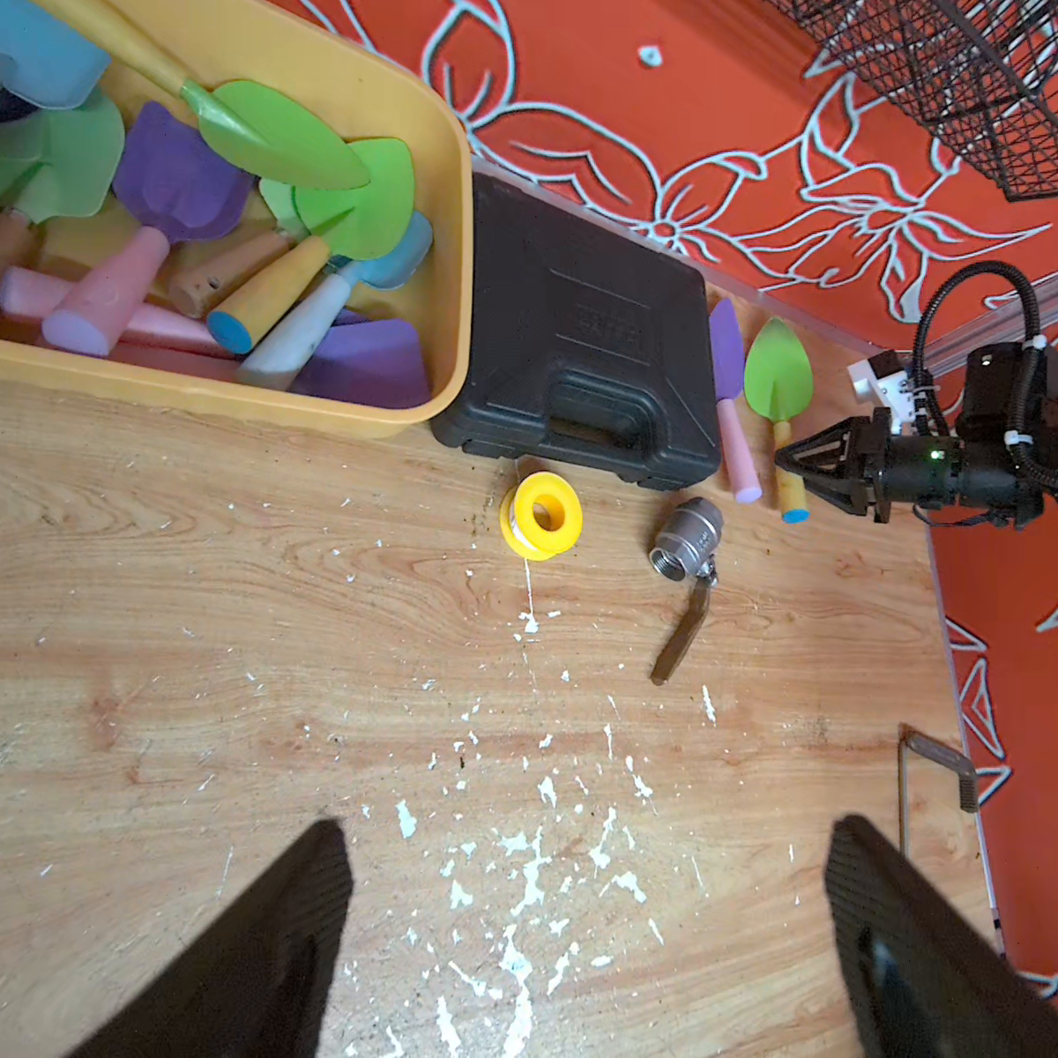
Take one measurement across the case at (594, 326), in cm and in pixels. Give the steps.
Physical span ≈ 19.1 cm
Edge pixels: (569, 463), (613, 231)
Span in pixels = √((613 − 569)² + (463 − 231)²) = 236 px
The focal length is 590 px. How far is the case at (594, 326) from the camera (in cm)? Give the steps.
Distance = focal length × physical span / span in pixels = 590 × 19.1 / 236 = 47.8 cm
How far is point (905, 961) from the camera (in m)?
0.07
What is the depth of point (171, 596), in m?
0.33
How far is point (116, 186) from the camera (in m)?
0.35
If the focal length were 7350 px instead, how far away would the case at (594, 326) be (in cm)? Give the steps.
Distance = focal length × physical span / span in pixels = 7350 × 19.1 / 236 = 594.9 cm
